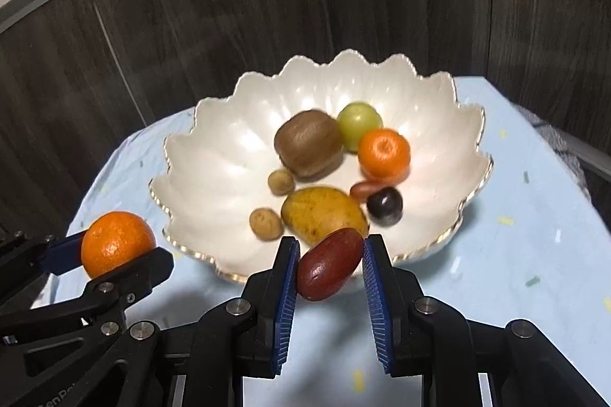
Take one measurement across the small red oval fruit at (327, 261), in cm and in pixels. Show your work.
Actual span: about 1.7 cm
Opposite edges: (313, 247), (346, 280)
Span in the image = sqrt((346 - 313)^2 + (280 - 247)^2) = 47 px
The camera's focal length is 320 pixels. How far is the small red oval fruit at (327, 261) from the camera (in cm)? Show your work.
Depth = focal length * actual span / span in the image = 320 * 1.7 / 47 = 11.6 cm
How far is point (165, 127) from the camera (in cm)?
43.5
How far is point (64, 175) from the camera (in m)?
0.45
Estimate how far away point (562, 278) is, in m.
0.19
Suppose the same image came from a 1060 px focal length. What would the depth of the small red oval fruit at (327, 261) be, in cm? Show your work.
Depth = focal length * actual span / span in the image = 1060 * 1.7 / 47 = 38.3 cm
